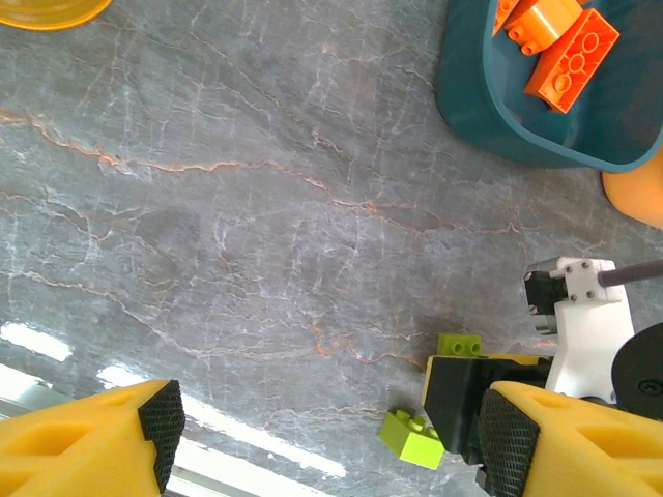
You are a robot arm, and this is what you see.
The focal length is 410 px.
Q: Align with the teal tray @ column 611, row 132: left or right?
A: right
Q: If the end effector travels 21 in straight along where it's pointed, does it stop short of the small orange plastic lego brick @ column 567, row 66?
A: no
Q: how far to strafe and how far to raise or lower to aim at the small orange plastic lego brick @ column 567, row 66
A: right by 6.8 in, then up by 2.5 in
